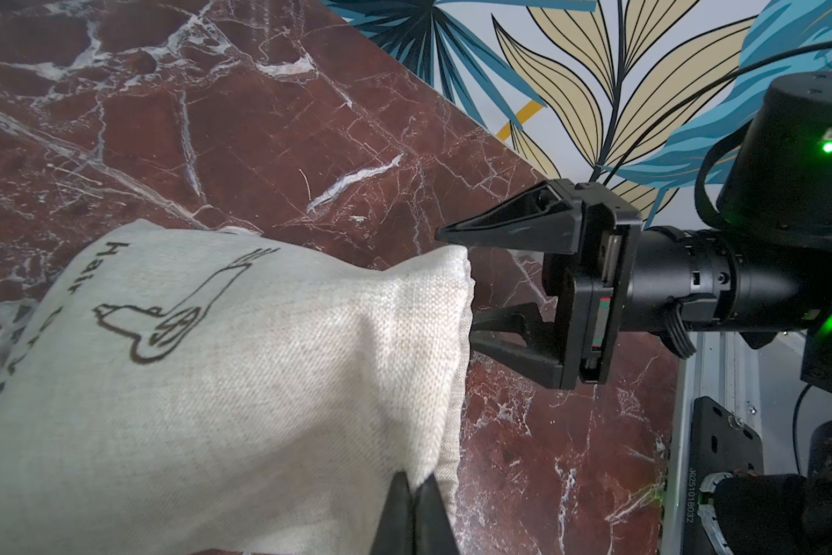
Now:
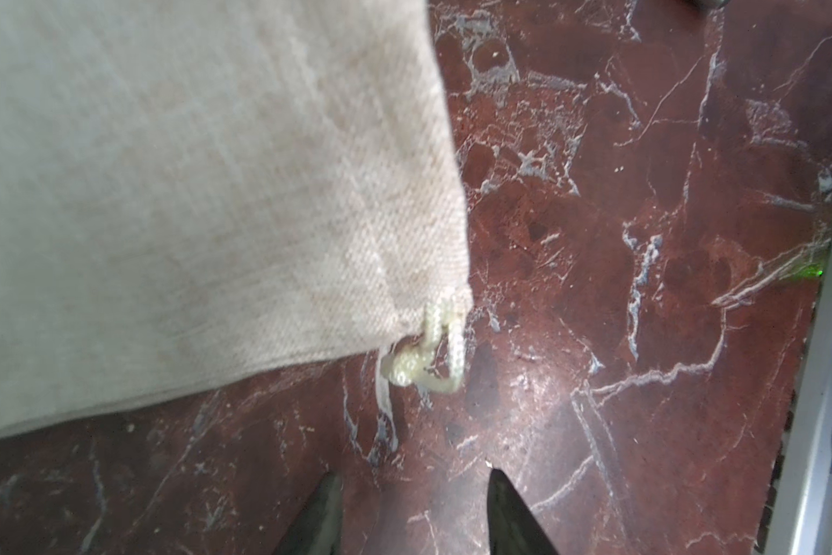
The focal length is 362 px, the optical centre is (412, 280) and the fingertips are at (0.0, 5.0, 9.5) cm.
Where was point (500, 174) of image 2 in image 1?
[488, 416]
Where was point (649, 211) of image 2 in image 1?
[569, 452]
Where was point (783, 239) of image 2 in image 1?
[640, 480]
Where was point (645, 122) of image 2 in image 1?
[566, 394]
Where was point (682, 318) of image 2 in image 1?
[589, 528]
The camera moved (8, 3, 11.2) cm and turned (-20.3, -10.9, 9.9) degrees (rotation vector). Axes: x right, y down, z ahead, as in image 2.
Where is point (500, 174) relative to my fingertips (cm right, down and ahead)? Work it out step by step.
Same point in image 1: (488, 416)
Lens distortion: small, but non-square pixels can throw off triangulation
Estimated depth ≈ 17.4 cm
Right of the camera ≈ 4.2 cm
Down from the camera ≈ -4.8 cm
From the fingertips = (right, down, depth) - fingertips = (4.2, -4.8, 17.4) - (0.0, 5.0, 9.5) = (4.2, -9.8, 7.9) cm
Would closing now pinch that exact spot? no
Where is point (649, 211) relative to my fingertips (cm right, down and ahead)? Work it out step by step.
Same point in image 1: (569, 452)
Lens distortion: small, but non-square pixels can throw off triangulation
Estimated depth ≈ 17.7 cm
Right of the camera ≈ 11.6 cm
Down from the camera ≈ -3.2 cm
From the fingertips = (right, down, depth) - fingertips = (11.6, -3.2, 17.7) - (0.0, 5.0, 9.5) = (11.6, -8.2, 8.2) cm
Would closing now pinch that exact spot? no
